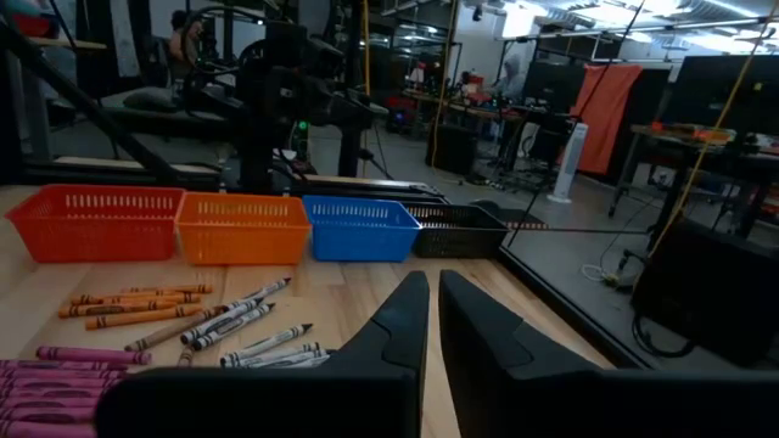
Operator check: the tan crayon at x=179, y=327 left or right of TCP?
Left.
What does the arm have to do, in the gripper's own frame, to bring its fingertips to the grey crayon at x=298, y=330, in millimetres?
101 millimetres left / 173 millimetres down / 217 millimetres forward.
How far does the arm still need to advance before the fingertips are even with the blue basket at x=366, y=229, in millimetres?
383 millimetres.
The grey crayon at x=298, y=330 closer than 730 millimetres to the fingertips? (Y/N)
Y.
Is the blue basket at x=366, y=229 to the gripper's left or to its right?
Left.
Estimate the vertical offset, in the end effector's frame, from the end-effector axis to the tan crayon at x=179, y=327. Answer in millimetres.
158 millimetres down.
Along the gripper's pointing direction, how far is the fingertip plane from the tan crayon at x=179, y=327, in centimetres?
19.8 centimetres.
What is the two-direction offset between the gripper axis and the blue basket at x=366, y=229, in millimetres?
46 millimetres left / 137 millimetres down.
